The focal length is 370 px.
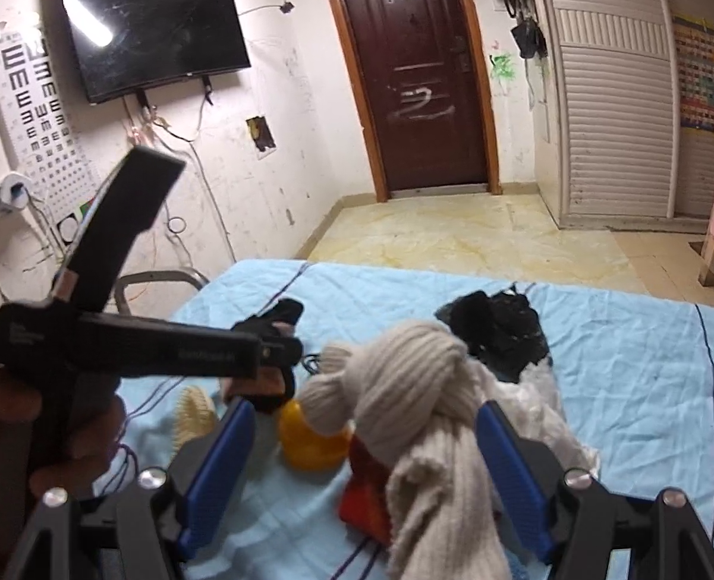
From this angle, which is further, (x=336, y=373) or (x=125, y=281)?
(x=125, y=281)

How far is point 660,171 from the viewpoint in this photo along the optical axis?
140.4 centimetres

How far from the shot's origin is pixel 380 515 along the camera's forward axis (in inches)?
5.26

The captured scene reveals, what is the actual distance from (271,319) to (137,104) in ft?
3.79

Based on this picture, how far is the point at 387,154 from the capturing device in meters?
2.47

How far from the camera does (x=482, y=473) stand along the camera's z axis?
0.11m

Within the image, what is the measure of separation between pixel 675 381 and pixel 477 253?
1678 millimetres

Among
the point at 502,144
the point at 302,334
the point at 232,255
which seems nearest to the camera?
the point at 302,334

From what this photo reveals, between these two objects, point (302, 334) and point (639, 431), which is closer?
point (639, 431)

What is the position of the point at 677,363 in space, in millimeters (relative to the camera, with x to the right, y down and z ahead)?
(207, 43, 165)

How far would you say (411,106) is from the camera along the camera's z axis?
2.25 metres

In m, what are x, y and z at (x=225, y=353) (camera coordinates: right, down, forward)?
(-0.057, 0.027, 0.149)

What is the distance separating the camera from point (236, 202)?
1511 mm

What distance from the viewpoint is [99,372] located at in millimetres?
114

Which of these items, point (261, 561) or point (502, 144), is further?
point (502, 144)

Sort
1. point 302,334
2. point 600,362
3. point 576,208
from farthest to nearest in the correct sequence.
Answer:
point 576,208, point 302,334, point 600,362

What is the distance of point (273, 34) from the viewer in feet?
5.71

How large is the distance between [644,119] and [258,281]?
6.656 ft

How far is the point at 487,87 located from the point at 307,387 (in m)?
2.41

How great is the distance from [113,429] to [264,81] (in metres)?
2.01

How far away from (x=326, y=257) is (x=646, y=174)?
189.3 cm

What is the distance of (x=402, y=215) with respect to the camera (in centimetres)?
233.7

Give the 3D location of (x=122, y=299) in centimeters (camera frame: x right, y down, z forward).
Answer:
(-45.4, 1.0, 60.5)
